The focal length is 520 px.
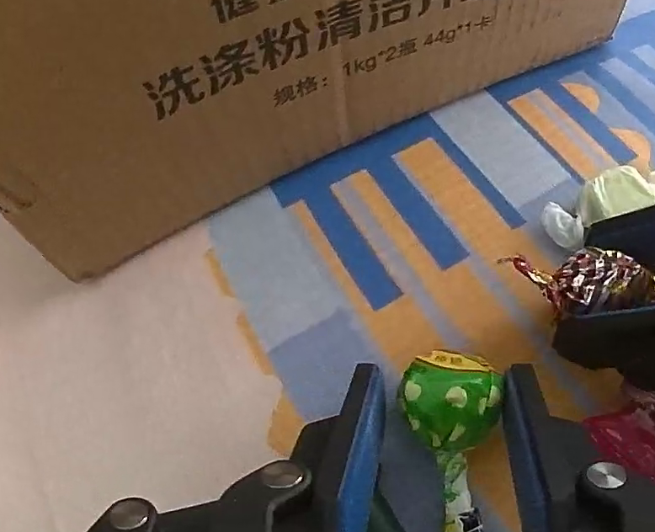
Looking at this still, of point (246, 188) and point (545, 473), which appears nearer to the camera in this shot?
point (545, 473)

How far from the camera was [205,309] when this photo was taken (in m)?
0.154

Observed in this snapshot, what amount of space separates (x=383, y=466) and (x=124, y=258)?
10.2cm

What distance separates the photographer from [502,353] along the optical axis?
134 mm

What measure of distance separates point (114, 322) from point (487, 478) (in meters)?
0.120

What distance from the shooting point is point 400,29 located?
13.4 cm

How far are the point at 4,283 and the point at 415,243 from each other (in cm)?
15.4

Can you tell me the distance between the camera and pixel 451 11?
13.5cm

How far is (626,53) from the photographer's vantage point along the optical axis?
0.184m

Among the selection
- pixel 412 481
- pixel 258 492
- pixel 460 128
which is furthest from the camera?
pixel 460 128

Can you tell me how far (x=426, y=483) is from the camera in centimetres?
12.1

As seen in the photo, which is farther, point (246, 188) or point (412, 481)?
point (246, 188)

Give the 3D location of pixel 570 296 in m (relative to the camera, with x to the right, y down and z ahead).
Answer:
(0.061, 0.008, 0.120)

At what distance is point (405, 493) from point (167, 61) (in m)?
0.119

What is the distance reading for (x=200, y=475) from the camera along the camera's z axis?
0.429 feet

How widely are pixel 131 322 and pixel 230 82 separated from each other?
0.079m

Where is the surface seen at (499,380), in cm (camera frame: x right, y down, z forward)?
(3.8, 2.6, 11.1)

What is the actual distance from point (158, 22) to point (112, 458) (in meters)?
0.116

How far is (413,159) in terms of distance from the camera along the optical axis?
16.9cm

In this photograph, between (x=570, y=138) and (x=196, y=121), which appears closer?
(x=196, y=121)

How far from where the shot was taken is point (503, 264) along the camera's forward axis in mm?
146

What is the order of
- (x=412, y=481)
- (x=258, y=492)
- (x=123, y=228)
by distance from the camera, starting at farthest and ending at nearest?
(x=123, y=228), (x=412, y=481), (x=258, y=492)

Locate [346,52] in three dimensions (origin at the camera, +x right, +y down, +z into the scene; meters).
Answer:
(0.003, -0.058, 0.134)
